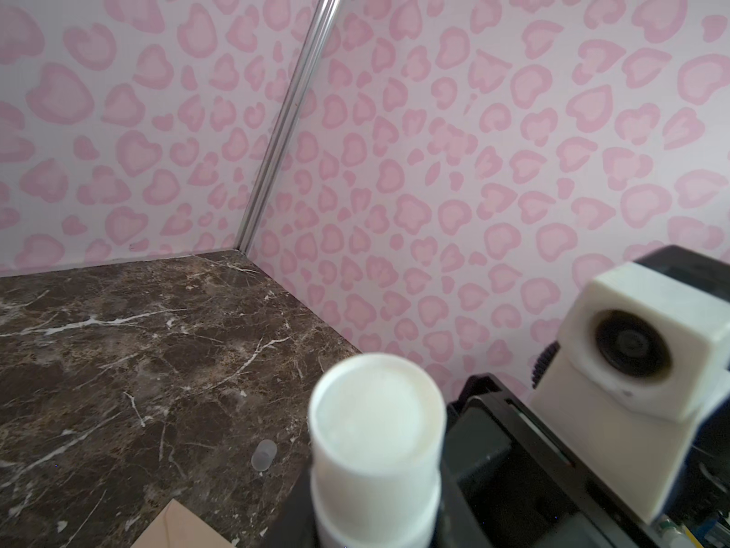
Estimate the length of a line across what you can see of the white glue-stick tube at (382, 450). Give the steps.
True size ≈ 2.1 cm
Opposite edges: (312, 450), (441, 450)
Apparent size = 441 − 312 = 129 px
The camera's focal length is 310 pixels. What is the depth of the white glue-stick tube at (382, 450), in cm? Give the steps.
Distance from the camera = focal length × true size ÷ apparent size = 310 × 2.1 ÷ 129 = 5.0 cm
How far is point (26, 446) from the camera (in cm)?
30.0
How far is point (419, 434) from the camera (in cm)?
5.0
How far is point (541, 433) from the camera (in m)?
0.125
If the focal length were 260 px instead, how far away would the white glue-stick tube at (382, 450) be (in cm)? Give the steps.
Distance from the camera = focal length × true size ÷ apparent size = 260 × 2.1 ÷ 129 = 4.2 cm
